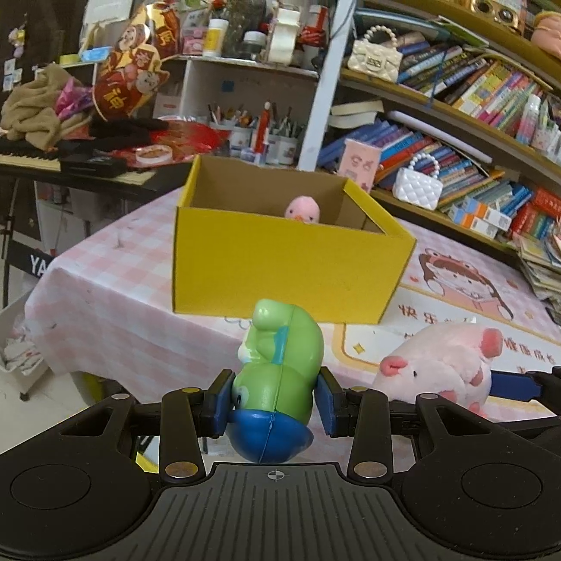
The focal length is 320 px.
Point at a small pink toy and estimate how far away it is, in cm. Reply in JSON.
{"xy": [302, 209], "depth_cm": 42.6}
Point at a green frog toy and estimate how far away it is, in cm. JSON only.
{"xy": [278, 367], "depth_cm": 13.1}
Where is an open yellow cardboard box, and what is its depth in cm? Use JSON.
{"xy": [289, 268], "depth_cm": 30.9}
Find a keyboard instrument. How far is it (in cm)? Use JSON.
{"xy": [43, 160], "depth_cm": 64.4}
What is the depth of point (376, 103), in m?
0.70
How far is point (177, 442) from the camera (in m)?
0.07
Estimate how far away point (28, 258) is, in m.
0.94
